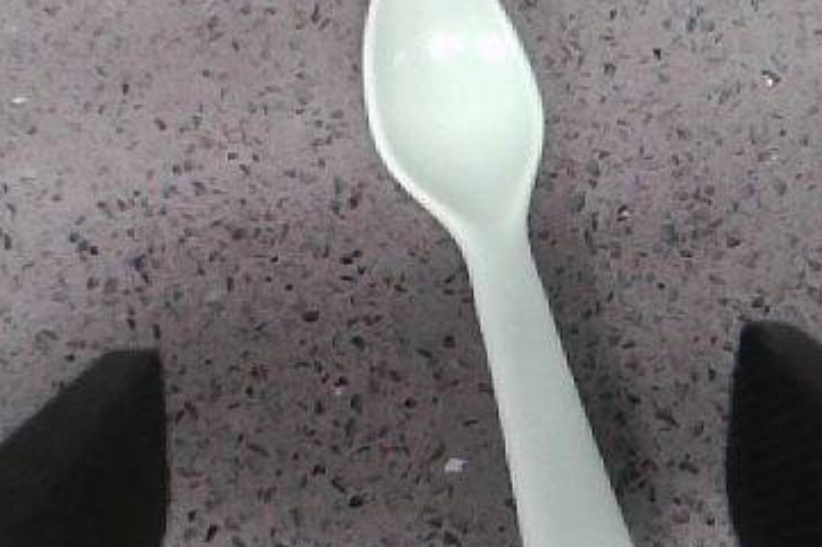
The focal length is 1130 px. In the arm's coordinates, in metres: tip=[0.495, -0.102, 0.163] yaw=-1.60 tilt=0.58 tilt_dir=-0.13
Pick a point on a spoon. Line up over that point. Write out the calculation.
Spoon: pixel (504, 313)
Going straight down, the gripper lands at: (392, 388)
Gap right in the image ≈ 0.021 m
Gap up in the image ≈ 0.015 m
Image right, in the arm's axes = (cos(yaw), sin(yaw)) = (cos(-1.60), sin(-1.60)) = (-0.029, -1.000)
Image up, in the arm's axes = (-sin(yaw), cos(yaw)) = (1.000, -0.029)
Move = gap right × image right + gap up × image up = 0.021 × (-0.029, -1.000) + 0.015 × (1.000, -0.029) = (0.014, -0.021) m
New position = tip + move = (0.495, -0.102) + (0.014, -0.021) = (0.509, -0.123) m
Length of the move = √(0.014² + (-0.021)²) = 0.025 m
Already lined up (within 0.02 m)? 0.025 ≥ 0.02, so no
